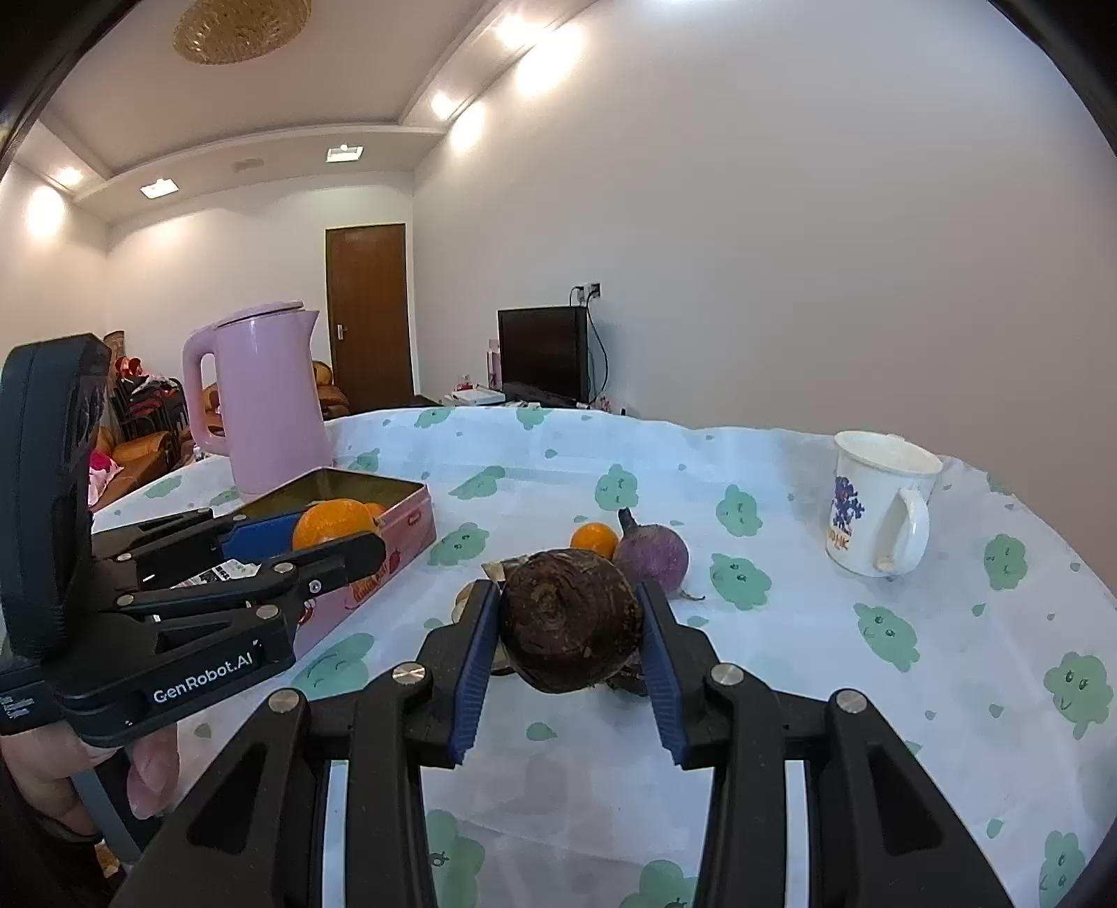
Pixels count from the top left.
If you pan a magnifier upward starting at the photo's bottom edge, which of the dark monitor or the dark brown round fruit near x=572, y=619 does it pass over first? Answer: the dark brown round fruit
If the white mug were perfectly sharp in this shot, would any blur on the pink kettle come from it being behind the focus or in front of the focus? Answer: behind the focus
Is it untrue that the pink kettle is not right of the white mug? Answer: no
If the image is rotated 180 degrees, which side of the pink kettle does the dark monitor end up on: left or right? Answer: left
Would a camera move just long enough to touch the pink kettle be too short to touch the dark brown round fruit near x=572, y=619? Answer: no
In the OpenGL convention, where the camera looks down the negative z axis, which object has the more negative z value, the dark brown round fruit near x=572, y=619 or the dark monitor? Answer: the dark monitor
